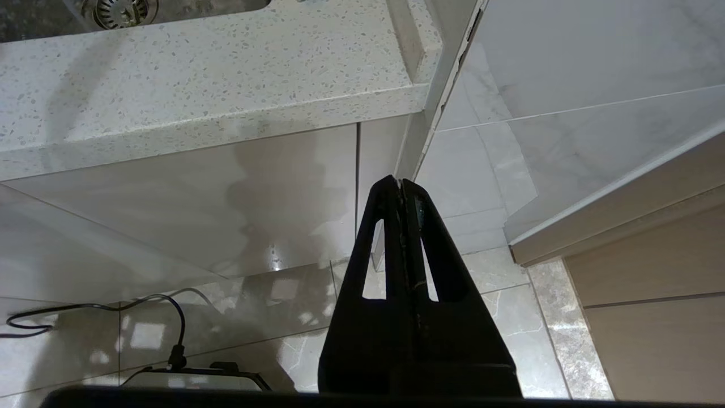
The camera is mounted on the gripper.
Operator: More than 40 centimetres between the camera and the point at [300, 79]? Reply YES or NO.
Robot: NO
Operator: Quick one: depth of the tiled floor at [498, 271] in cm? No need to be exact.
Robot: 101 centimetres
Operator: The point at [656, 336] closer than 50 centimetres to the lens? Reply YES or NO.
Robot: NO
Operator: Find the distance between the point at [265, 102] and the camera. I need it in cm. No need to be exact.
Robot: 28 centimetres
